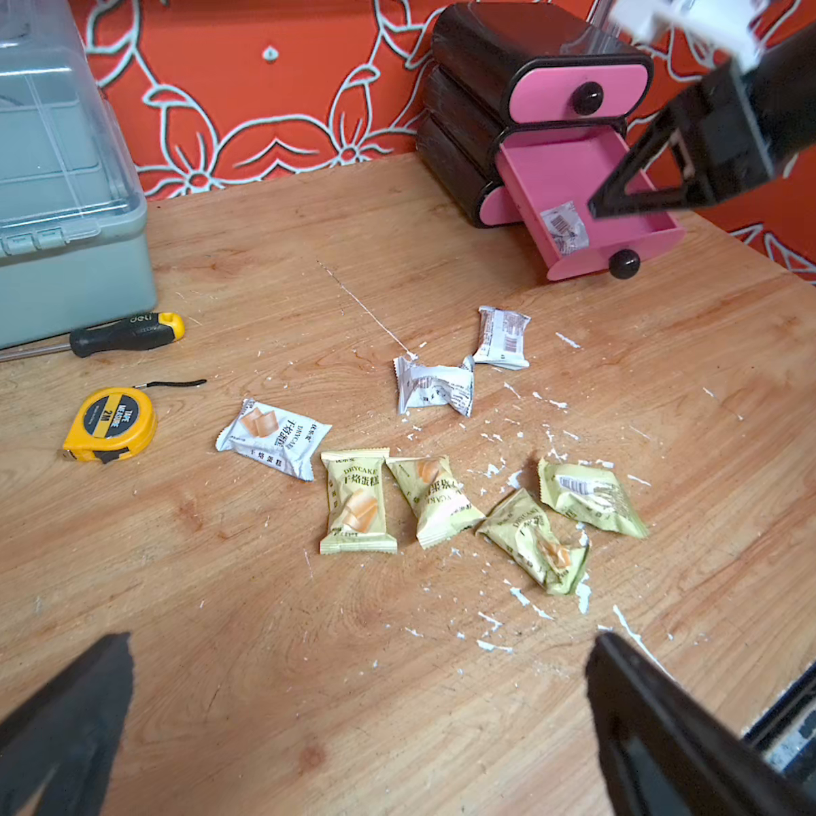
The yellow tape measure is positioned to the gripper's left.
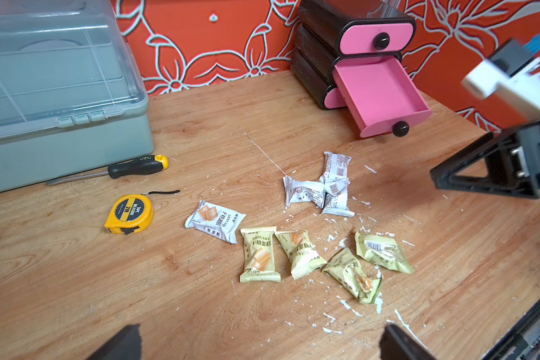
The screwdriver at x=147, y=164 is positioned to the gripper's left.
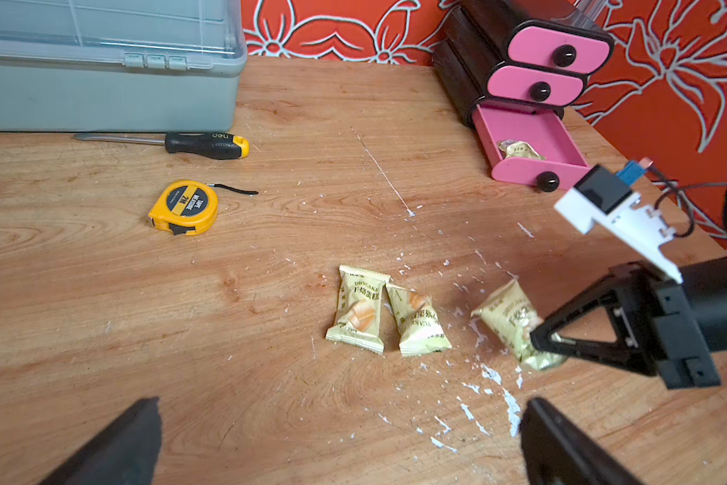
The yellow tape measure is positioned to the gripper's left.
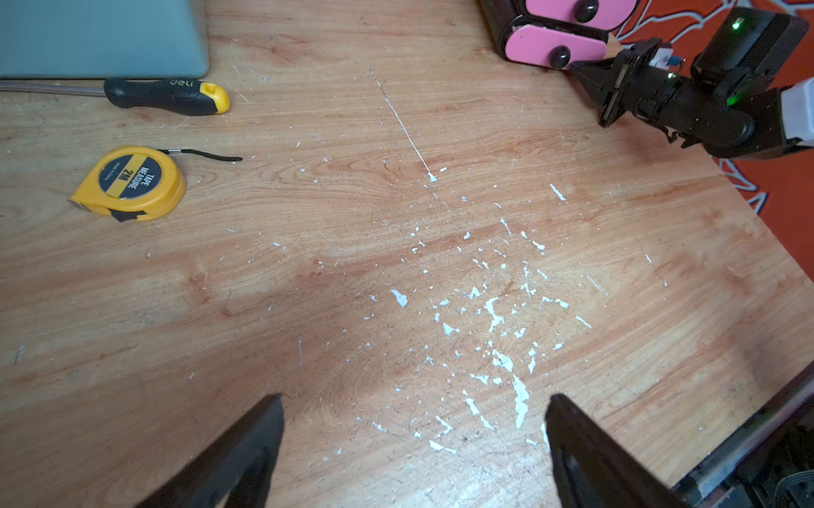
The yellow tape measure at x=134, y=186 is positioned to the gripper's left.
